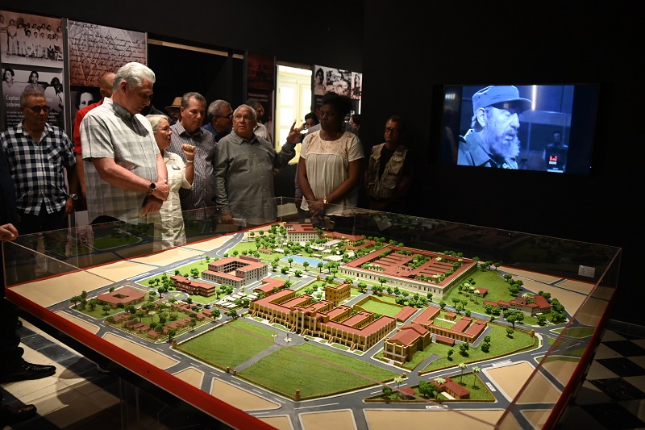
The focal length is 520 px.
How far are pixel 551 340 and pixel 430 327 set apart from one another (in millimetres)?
548

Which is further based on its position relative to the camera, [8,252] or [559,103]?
[559,103]

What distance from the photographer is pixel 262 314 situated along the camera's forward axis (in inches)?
98.3

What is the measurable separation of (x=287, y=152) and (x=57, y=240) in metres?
2.10

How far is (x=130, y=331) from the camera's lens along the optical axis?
7.26 feet

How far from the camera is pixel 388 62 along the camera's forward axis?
19.9ft

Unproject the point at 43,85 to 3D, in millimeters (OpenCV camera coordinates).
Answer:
(-2608, -1204, 4887)

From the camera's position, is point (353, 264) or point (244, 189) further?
point (244, 189)

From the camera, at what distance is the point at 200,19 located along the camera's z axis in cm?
652

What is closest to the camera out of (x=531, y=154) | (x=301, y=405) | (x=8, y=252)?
(x=301, y=405)

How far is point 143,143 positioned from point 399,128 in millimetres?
2725

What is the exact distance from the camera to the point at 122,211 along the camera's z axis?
3.22 m

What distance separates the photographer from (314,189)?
15.1ft

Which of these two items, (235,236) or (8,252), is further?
(235,236)

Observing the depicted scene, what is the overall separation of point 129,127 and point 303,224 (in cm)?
153

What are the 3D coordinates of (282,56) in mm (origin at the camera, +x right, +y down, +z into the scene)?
(-601, -2378, 7879)

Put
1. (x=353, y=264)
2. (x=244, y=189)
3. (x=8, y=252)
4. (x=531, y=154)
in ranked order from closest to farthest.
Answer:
(x=8, y=252), (x=353, y=264), (x=244, y=189), (x=531, y=154)

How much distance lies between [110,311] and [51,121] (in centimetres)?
334

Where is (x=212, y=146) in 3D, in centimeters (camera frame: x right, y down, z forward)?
(-92, -58, 440)

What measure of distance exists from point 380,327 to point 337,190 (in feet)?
7.40

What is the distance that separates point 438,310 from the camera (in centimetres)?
267

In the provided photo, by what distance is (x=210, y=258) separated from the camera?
3328 millimetres

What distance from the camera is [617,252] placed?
328 cm
